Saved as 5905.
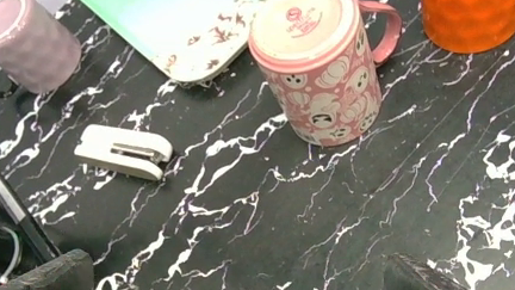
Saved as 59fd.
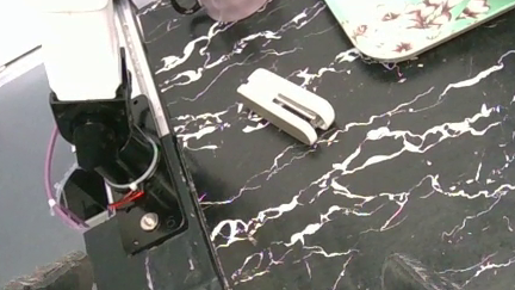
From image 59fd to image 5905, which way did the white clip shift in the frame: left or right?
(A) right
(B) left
B
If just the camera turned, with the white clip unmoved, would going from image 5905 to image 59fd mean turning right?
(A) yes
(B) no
B
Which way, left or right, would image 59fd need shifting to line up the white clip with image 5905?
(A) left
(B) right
A
